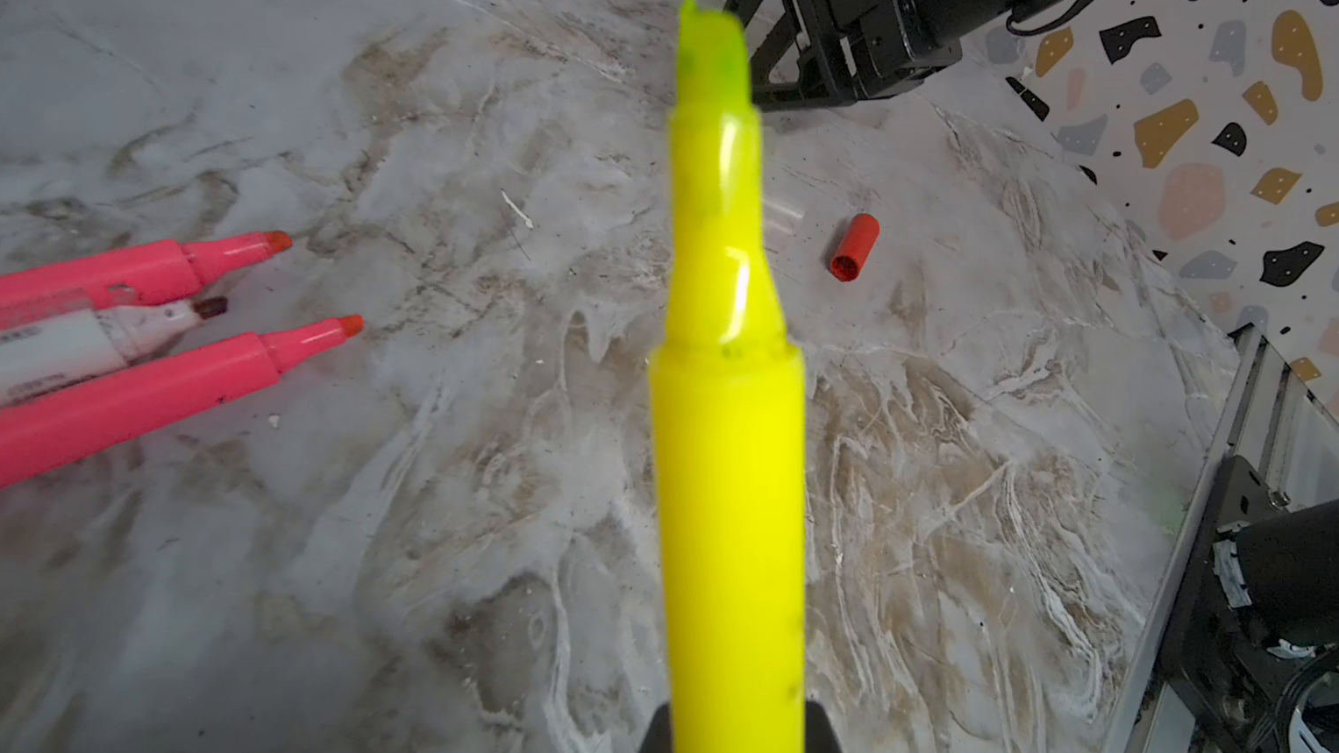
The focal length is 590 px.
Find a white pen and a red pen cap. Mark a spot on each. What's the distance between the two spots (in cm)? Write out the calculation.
White pen: at (54, 350), depth ≈ 14.1 cm
Red pen cap: at (854, 245), depth ≈ 30.3 cm
Offset in the image plane ≈ 22.8 cm
Depth offset = 30.3 − 14.1 = 16.2 cm
Distance = √(offset in the image plane² + depth offset²) = √(22.8² + 16.2²) = 28.0 cm
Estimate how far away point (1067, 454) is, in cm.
33.1
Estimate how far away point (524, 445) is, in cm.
19.6
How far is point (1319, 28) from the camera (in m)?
0.45
